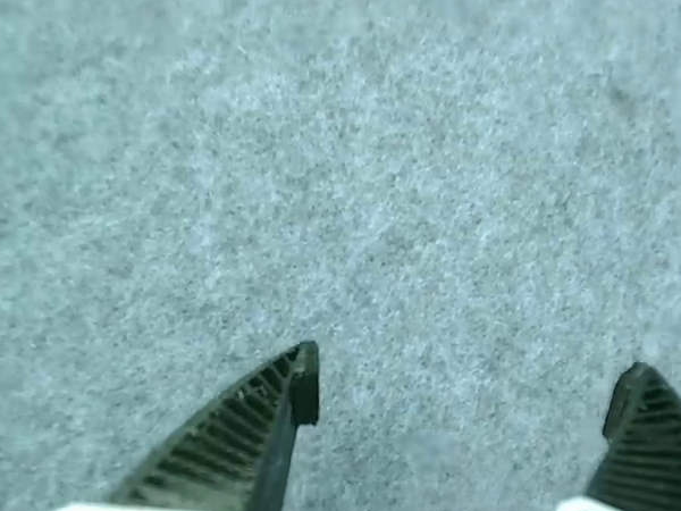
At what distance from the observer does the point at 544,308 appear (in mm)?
179

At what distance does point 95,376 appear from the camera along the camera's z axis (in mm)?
145

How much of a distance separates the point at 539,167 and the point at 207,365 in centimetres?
13.4

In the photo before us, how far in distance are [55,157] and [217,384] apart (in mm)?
80

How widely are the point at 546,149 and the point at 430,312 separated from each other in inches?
3.03

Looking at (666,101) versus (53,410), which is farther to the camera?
(666,101)

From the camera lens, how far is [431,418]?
0.538ft

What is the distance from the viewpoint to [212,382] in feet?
0.497

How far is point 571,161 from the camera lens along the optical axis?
0.190 metres

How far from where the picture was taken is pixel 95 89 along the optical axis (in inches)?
6.11

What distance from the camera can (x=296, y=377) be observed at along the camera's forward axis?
0.113 m

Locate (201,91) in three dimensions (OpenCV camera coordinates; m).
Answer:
(-0.043, -0.051, 0.162)

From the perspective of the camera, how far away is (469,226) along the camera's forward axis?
0.177 metres

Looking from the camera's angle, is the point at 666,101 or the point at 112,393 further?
the point at 666,101

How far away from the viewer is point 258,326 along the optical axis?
0.156 m

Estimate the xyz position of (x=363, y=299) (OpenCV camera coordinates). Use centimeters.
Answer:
(0.8, 1.4, 16.5)

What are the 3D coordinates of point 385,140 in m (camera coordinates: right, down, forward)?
(0.015, -0.039, 0.174)

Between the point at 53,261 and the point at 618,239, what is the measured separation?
0.619 ft

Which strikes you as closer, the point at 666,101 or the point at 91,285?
the point at 91,285

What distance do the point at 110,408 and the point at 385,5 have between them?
15.6 centimetres

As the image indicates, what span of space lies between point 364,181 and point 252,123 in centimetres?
4.0
